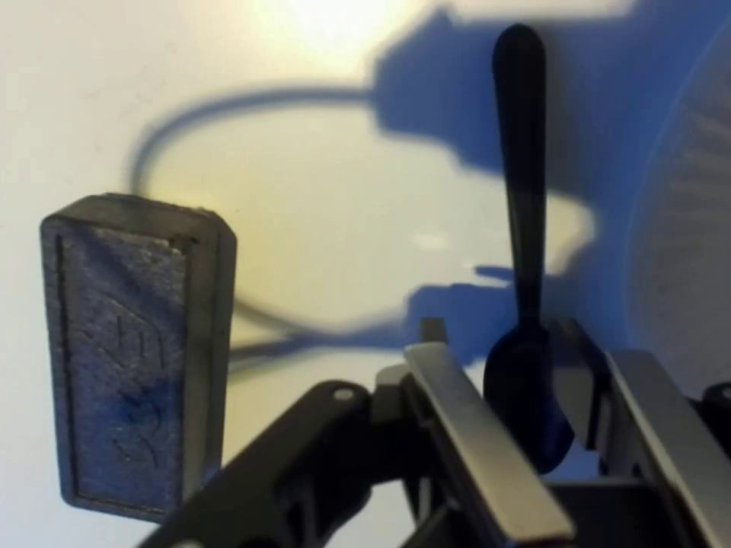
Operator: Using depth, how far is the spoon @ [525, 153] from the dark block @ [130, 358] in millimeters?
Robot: 148 millimetres.
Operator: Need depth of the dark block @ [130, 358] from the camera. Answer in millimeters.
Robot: 197 millimetres.
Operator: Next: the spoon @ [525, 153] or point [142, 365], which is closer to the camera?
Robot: The spoon @ [525, 153].
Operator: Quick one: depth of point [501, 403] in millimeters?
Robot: 207 millimetres.
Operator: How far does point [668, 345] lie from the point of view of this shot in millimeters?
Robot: 185 millimetres.
